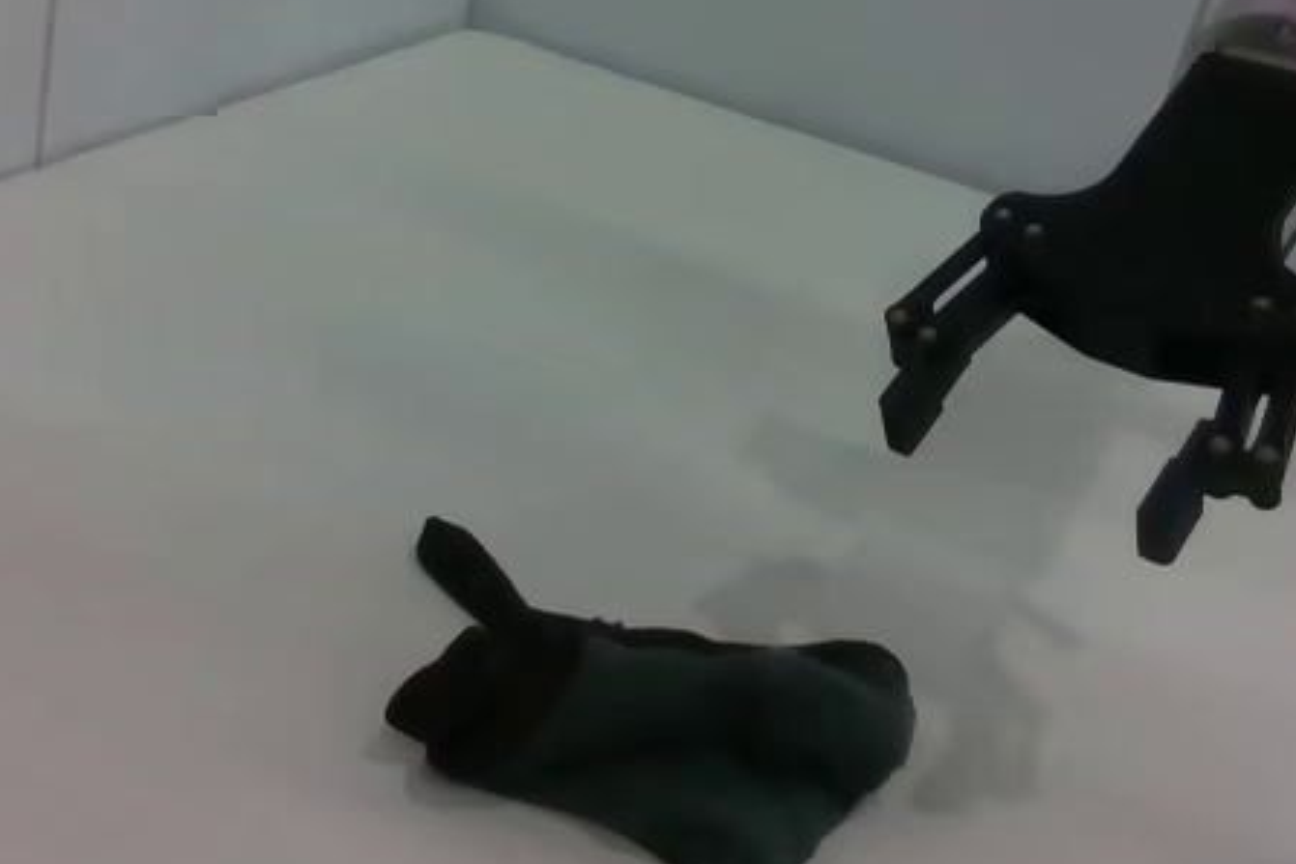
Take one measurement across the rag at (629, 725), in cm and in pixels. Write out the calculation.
Real span ≈ 11.5 cm
Edges: (423, 666), (869, 794)
Span in the image = √((869 − 423)² + (794 − 666)²) = 464 px
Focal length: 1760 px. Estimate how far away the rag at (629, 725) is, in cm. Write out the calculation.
Distance from the camera = focal length × real span ÷ span in the image = 1760 × 11.5 ÷ 464 = 43.6 cm
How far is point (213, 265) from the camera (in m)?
0.664
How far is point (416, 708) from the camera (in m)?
0.443
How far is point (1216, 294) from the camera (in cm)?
45.1
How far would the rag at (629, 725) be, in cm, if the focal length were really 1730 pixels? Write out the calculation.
Distance from the camera = focal length × real span ÷ span in the image = 1730 × 11.5 ÷ 464 = 42.9 cm
